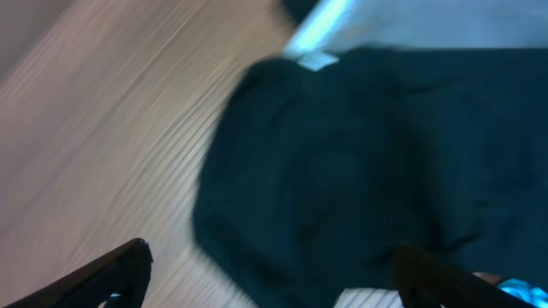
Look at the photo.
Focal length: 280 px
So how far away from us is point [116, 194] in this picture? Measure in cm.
about 35.0 cm
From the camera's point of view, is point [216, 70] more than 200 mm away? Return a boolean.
true
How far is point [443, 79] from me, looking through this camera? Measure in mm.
about 295 mm
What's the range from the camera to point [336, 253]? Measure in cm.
about 28.2 cm
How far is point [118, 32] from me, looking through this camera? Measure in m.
about 0.393 m
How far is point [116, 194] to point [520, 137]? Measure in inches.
about 18.0 in
